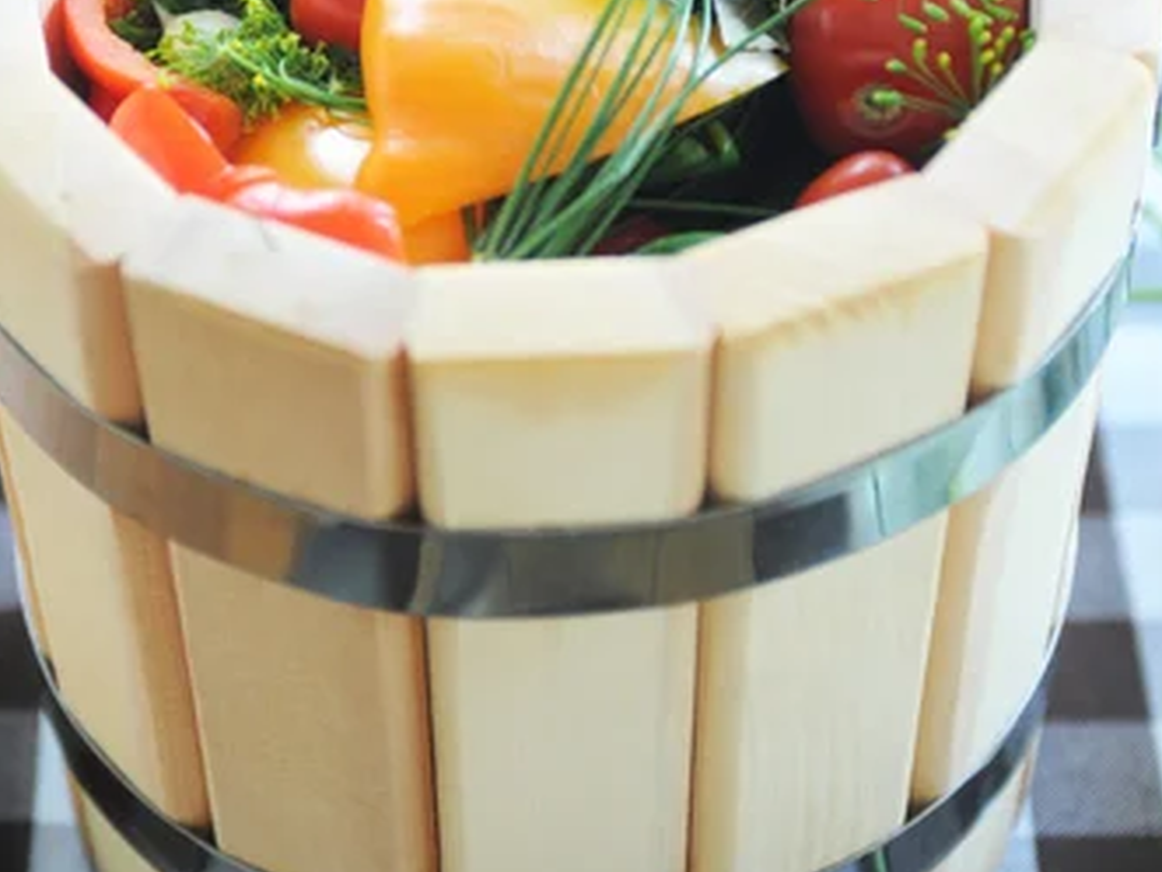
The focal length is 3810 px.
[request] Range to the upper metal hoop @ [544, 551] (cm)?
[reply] 77.3
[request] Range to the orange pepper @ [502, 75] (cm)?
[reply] 83.7
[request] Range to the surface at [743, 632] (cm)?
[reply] 80.6
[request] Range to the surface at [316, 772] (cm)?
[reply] 84.4
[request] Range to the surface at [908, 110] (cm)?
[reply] 86.1
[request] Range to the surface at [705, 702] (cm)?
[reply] 82.5
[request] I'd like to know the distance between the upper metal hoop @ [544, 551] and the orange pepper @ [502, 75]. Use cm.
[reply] 11.8
